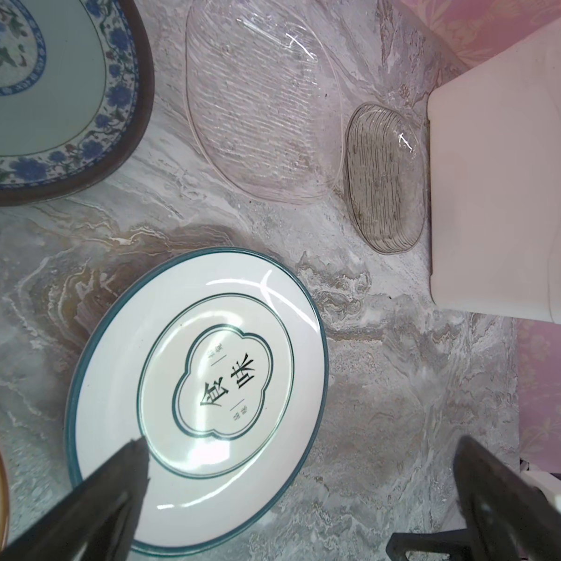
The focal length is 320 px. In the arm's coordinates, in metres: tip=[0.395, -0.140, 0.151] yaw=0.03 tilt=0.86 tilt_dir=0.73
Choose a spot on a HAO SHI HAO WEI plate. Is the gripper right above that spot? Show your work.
HAO SHI HAO WEI plate: pixel (203, 365)
Spot straight below the gripper: (160, 370)
Error right in the picture ~ 0.028 m
Error up in the picture ~ -0.002 m
Picture right, in the arm's axes = (cos(yaw), sin(yaw)) = (cos(0.03), sin(0.03)) = (1.000, 0.030)
Picture up, in the arm's axes = (-sin(yaw), cos(yaw)) = (-0.030, 1.000)
Move = error right * picture right + error up * picture up = 0.028 * (1.000, 0.030) + (-0.002) * (-0.030, 1.000) = (0.028, -0.001) m
New position = tip + move = (0.395, -0.140) + (0.028, -0.001) = (0.423, -0.141) m
Length of the move = sqrt(0.028**2 + (-0.001)**2) = 0.028 m
Lined up (within 0.02 m)? 0.028 >= 0.02, so no
